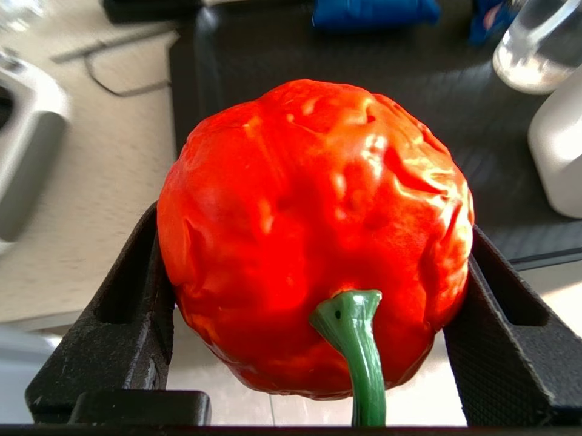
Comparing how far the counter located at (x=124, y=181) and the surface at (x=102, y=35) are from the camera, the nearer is the counter located at (x=124, y=181).
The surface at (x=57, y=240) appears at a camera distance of 31.2cm.
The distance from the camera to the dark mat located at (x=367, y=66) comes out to 37.5cm.
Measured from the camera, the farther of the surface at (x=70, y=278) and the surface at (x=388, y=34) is the surface at (x=388, y=34).
